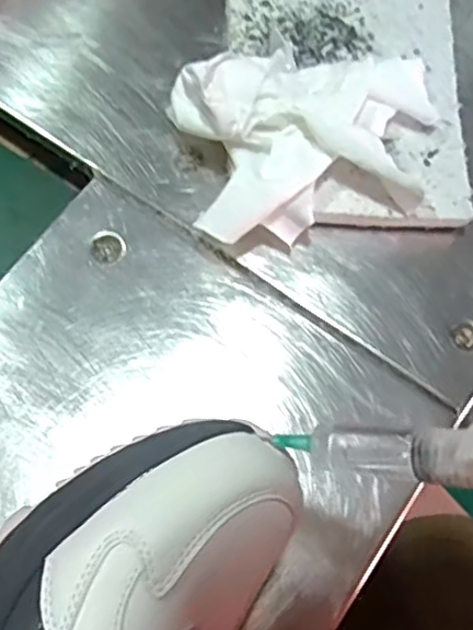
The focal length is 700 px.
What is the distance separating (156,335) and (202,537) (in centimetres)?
15.5

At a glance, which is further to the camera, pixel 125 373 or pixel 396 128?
pixel 396 128

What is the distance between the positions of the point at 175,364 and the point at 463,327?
153 millimetres

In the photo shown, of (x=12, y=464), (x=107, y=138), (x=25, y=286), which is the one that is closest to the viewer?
(x=12, y=464)

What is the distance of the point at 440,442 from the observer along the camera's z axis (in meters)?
0.20

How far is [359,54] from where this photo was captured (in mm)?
416

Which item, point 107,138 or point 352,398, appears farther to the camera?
point 107,138

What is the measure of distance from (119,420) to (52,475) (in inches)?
1.63

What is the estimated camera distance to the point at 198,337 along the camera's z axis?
0.36 meters

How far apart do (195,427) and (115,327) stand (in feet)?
0.41

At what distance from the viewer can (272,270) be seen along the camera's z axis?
37.7cm

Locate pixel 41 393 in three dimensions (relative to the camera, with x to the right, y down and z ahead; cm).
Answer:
(-9.8, 3.9, 34.3)

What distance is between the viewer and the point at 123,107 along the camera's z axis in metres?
0.41

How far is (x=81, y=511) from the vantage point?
0.23m

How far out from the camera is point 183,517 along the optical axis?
22.2cm

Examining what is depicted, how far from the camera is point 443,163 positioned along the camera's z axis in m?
0.39

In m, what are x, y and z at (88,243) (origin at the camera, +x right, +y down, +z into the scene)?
(-0.081, -0.039, 0.375)

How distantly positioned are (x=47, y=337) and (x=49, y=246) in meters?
0.05

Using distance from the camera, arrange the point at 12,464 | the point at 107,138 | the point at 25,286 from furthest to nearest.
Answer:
the point at 107,138 > the point at 25,286 > the point at 12,464

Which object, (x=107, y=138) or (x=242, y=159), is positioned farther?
(x=107, y=138)

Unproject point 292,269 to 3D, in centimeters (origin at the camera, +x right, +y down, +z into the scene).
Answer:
(3.0, -2.4, 37.8)

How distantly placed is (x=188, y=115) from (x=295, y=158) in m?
0.06

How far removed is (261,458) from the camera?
0.800 ft
